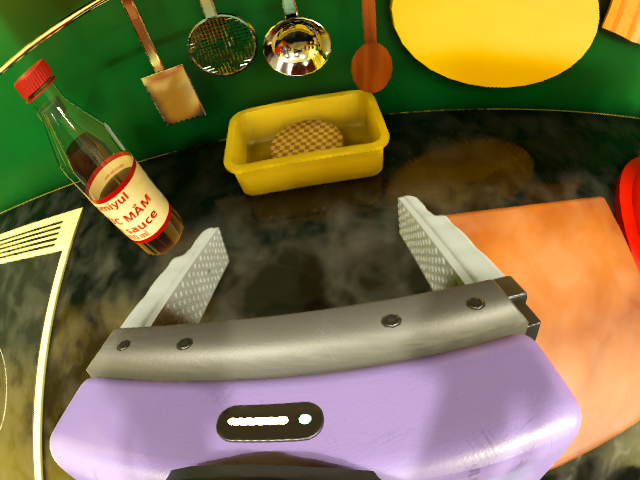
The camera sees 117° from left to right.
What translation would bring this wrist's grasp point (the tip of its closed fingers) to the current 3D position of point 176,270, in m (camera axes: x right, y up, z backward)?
(-0.060, -0.020, 0.051)

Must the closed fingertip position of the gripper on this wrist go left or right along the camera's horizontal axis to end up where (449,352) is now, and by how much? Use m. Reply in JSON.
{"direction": "right", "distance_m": 0.032}

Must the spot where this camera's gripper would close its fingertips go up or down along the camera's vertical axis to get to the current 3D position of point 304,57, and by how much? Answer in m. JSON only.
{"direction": "up", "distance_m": 0.188}

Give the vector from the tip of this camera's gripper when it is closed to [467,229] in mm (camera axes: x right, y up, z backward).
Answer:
(148, 4, -93)

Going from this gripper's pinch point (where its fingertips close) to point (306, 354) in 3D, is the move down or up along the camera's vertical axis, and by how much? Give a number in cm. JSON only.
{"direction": "down", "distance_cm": 3.0}

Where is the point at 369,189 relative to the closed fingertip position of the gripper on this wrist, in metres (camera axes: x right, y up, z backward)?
(0.062, 0.052, -0.166)

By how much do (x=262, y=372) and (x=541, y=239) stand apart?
310mm

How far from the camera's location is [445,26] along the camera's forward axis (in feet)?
0.920

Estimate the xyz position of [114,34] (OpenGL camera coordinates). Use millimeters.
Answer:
(-242, 242, -259)

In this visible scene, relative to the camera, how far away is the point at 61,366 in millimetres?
282

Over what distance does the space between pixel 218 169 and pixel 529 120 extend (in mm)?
468

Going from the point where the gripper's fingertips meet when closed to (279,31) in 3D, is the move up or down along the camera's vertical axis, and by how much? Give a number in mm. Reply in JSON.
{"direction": "up", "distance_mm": 202}

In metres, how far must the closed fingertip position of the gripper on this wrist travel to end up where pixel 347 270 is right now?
0.129

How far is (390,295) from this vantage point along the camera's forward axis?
28.7 centimetres

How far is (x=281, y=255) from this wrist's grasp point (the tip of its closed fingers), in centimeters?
14.3

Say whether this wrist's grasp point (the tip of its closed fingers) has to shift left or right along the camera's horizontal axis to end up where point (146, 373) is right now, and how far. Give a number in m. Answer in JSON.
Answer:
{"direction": "left", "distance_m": 0.034}

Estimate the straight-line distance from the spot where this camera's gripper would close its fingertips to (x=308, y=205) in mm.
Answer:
168

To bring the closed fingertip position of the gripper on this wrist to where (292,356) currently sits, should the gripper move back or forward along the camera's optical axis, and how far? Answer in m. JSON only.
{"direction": "back", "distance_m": 0.123}

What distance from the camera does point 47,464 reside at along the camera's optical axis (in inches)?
8.40
